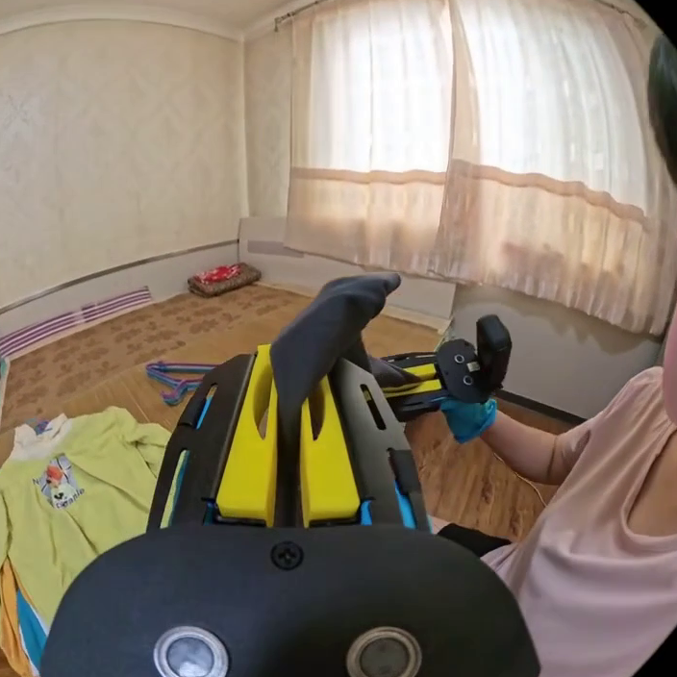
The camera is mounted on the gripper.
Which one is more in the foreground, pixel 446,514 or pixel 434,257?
Pixel 446,514.

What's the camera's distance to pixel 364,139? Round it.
Approximately 147 cm.

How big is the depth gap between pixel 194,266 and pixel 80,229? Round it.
Approximately 89 cm.

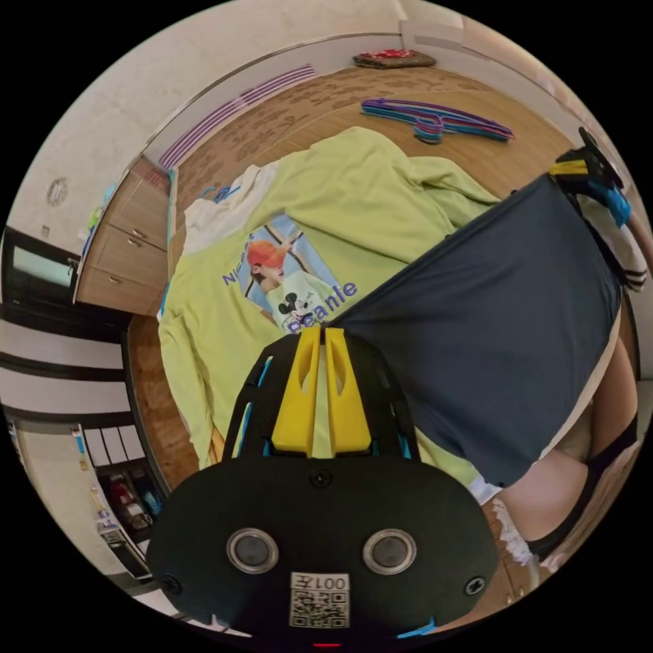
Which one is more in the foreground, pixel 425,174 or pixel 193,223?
Pixel 425,174.

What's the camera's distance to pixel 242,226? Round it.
Approximately 30 cm.

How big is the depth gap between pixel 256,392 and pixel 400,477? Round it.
Approximately 3 cm.

